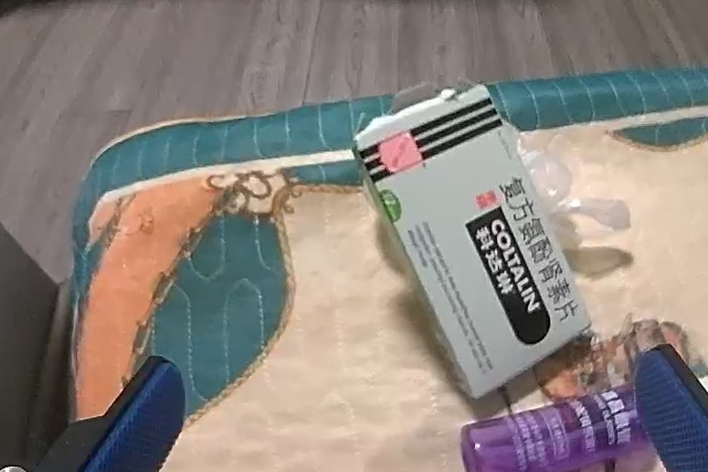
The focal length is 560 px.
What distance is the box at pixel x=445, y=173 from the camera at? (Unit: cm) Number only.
24.4
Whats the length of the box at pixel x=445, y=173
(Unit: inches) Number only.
5.1
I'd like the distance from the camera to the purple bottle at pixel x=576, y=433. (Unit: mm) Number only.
213
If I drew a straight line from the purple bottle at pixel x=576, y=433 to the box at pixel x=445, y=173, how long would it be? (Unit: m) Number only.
0.125
